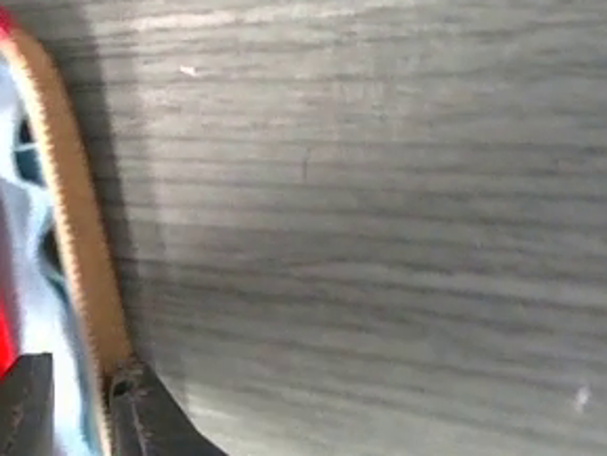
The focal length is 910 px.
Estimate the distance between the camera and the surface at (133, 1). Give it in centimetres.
12.9 cm
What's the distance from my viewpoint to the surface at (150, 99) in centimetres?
13.4 cm
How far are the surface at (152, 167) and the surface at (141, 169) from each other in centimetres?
0.2 cm
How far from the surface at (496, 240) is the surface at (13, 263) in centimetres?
7.4 cm
